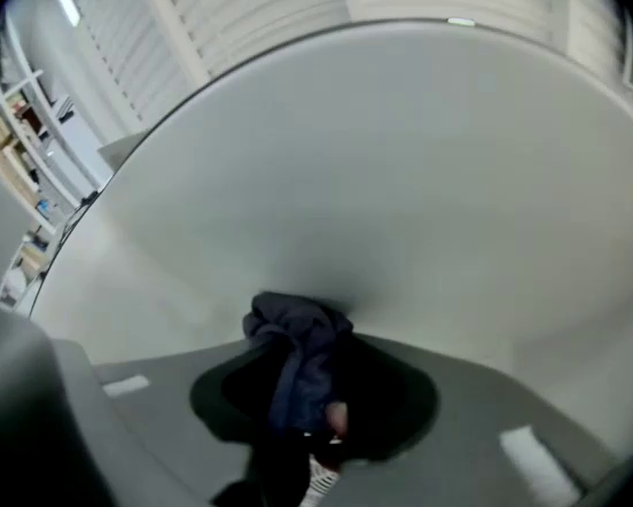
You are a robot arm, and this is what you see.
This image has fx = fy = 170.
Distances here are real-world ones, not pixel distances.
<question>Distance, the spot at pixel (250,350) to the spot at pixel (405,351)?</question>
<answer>About 7.2 cm</answer>
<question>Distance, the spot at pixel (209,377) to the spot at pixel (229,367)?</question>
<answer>About 1.0 cm</answer>
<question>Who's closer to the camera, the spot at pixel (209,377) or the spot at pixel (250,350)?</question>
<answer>The spot at pixel (209,377)</answer>
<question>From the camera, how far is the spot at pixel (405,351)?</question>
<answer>About 6.8 cm</answer>
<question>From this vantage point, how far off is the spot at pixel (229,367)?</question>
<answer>About 5.7 cm</answer>
